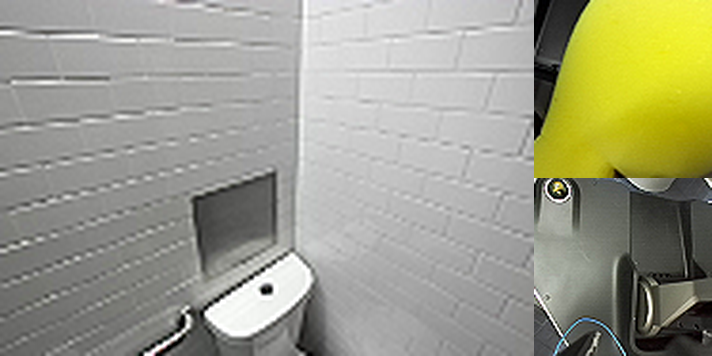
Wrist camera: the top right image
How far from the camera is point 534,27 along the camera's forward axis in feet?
1.362

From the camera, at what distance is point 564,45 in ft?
1.389

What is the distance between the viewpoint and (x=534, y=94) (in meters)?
0.212

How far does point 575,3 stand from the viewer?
433 millimetres

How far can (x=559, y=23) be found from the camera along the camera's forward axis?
43.2 centimetres
